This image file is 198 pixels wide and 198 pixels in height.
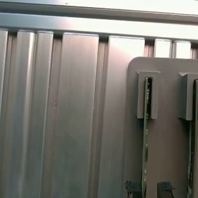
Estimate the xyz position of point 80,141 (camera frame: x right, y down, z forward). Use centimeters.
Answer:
(-1.5, 3.6, 22.1)

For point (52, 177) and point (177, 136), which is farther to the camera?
point (52, 177)

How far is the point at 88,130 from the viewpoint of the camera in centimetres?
22.0

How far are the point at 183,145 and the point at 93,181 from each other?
82 millimetres

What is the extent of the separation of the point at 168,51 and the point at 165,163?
9.4 cm

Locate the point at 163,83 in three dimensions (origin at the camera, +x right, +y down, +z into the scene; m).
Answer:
(0.053, -0.013, 0.205)

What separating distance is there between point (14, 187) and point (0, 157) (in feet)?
0.093

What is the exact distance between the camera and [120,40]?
0.217m

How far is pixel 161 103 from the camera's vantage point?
20.5 cm

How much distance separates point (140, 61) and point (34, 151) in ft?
0.388

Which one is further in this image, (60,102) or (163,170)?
(60,102)

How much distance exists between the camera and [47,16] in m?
0.227

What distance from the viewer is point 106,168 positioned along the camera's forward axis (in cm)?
21.6

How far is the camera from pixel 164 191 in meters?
0.134

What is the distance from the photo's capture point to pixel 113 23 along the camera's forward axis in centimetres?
21.9

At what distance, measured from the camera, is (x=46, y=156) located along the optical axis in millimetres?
226

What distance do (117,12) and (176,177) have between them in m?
0.150

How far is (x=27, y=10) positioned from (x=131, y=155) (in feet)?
0.511

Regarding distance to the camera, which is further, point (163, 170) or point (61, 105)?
point (61, 105)

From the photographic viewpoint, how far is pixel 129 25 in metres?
0.217

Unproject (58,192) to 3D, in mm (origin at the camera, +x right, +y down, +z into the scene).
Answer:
(-33, 79, 223)
